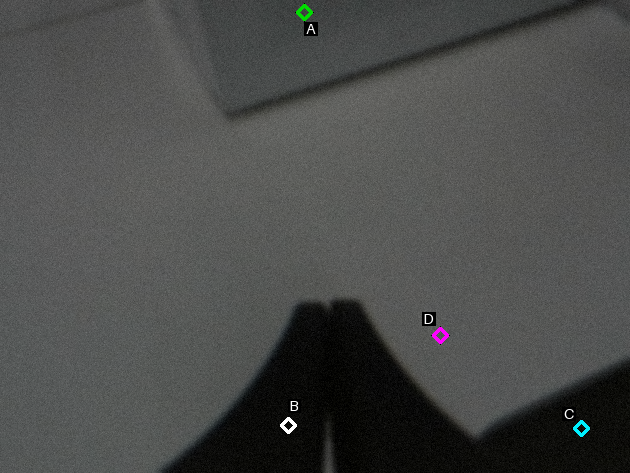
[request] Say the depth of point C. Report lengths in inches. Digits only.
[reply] 43.8
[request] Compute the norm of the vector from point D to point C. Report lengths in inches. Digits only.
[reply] 34.4
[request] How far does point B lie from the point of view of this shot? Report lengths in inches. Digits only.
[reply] 3.0
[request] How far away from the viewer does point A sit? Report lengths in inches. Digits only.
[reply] 17.9
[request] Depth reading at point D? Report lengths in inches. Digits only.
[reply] 15.3
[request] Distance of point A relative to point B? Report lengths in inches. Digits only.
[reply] 16.8
